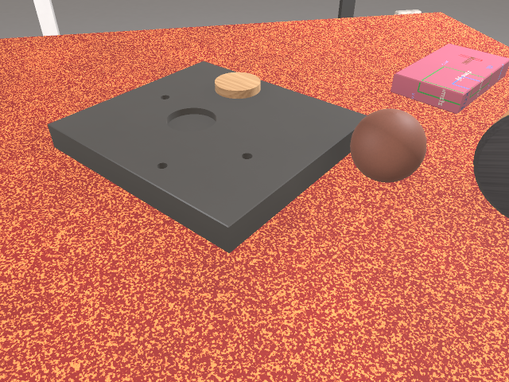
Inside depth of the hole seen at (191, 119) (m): 0.005
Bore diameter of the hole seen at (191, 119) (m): 0.033
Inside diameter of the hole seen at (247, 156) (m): 0.006
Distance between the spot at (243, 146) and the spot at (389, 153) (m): 0.084
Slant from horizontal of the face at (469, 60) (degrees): 0
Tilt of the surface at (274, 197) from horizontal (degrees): 89
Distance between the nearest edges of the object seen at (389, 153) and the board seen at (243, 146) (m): 0.007
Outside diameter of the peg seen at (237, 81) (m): 0.034
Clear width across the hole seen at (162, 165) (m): 0.006
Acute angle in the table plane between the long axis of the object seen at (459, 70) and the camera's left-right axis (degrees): 47
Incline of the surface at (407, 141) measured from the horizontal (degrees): 52
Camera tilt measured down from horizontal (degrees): 37
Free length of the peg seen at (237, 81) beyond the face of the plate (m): 0.006
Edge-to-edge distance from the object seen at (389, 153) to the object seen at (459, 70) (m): 0.091
